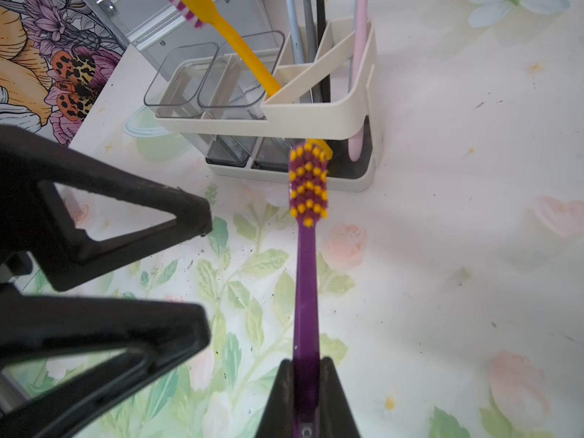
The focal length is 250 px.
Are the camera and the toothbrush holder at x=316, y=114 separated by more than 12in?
No
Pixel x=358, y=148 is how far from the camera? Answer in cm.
24.5cm
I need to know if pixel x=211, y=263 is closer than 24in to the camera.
Yes
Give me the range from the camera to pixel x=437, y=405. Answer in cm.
17.5cm
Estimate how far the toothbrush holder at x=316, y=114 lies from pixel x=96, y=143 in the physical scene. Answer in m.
0.537m
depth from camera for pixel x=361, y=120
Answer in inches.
7.4in
